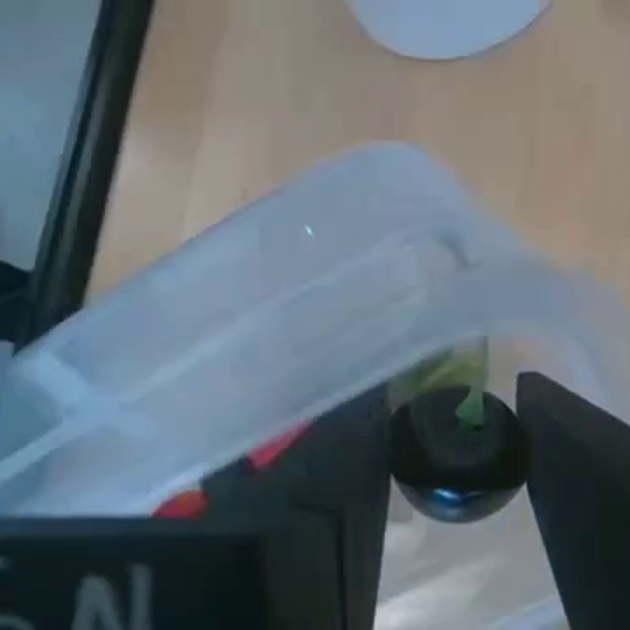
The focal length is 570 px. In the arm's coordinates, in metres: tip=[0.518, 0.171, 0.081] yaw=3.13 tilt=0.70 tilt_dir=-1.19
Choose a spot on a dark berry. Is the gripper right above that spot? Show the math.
Dark berry: at (455, 450)
Spot straight below the gripper: (451, 407)
Offset right in the image ≈ 0.004 m
Offset up in the image ≈ -0.009 m
Image right, in the arm's axes = (cos(yaw), sin(yaw)) = (cos(3.13), sin(3.13)) = (-1.000, 0.012)
Image up, in the arm's axes = (-sin(yaw), cos(yaw)) = (-0.012, -1.000)
Move = offset right × image right + offset up × image up = 0.004 × (-1.000, 0.012) + (-0.009) × (-0.012, -1.000) = (-0.004, 0.009) m
Goal = tip + move = (0.518, 0.171) + (-0.004, 0.009) = (0.514, 0.180) m
Distance to move = √((-0.004)² + 0.009²) = 0.010 m
Lined up (within 0.02 m)? 0.010 < 0.02, so yes
